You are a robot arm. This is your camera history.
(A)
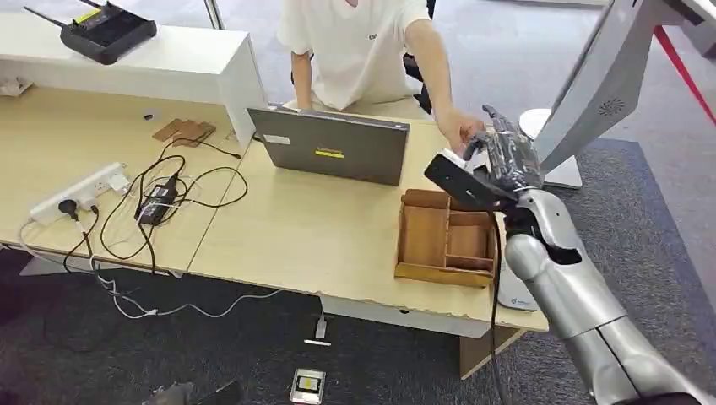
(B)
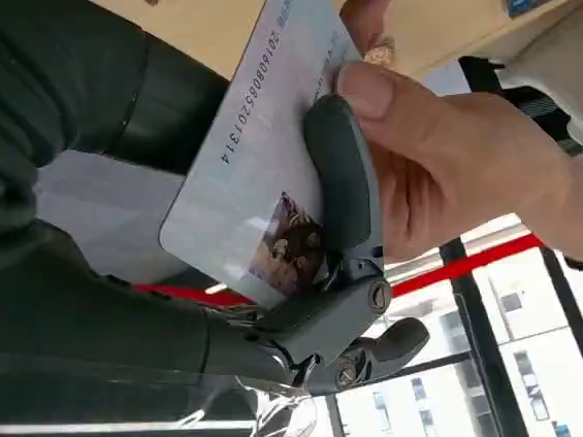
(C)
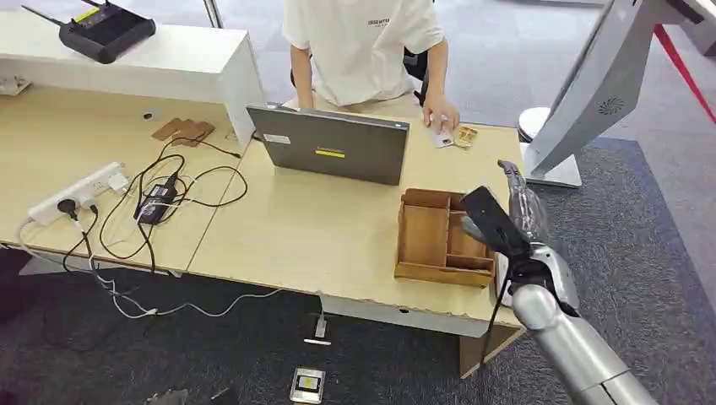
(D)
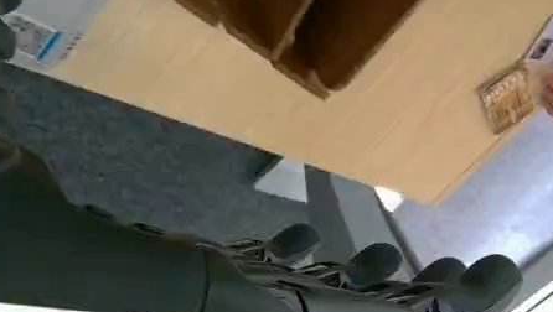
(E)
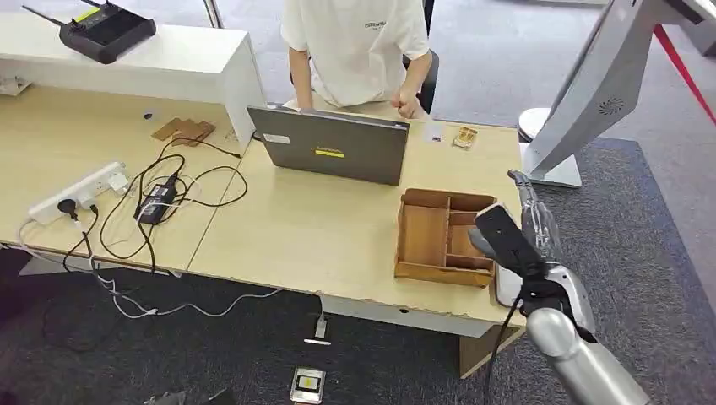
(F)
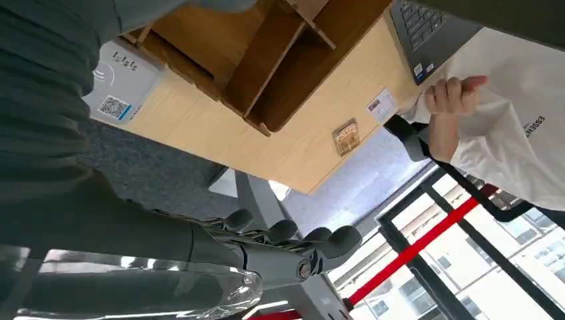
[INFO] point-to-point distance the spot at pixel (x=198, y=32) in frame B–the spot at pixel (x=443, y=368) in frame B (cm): 342.7
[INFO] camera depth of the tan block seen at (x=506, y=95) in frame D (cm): 52.5
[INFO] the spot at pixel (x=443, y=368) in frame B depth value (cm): 334.0
